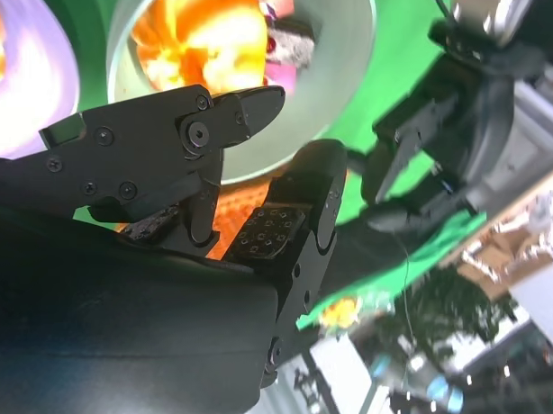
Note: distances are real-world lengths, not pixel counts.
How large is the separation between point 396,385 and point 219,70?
1.622 metres

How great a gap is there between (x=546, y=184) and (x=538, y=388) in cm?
335.2

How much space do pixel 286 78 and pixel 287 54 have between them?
22 mm

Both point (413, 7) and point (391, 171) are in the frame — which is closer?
point (391, 171)

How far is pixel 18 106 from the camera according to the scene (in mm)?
258

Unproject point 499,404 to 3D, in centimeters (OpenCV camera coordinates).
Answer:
(273.6, 242.8, 421.2)

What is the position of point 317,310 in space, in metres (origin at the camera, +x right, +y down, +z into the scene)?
(0.124, 0.311, 1.053)

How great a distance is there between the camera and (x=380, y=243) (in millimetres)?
1136

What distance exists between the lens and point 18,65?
24.0cm

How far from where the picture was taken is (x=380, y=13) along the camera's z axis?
0.377 metres

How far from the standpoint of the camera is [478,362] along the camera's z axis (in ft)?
14.488

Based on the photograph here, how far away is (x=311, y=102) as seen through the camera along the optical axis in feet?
1.080

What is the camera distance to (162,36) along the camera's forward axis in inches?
8.23

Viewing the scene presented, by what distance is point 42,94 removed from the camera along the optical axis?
0.857 feet

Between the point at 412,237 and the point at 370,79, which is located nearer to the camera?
the point at 370,79

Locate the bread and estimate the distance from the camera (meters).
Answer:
[196, 32], 0.207 meters

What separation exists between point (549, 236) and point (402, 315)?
4.309 ft

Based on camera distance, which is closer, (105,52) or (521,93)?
(105,52)
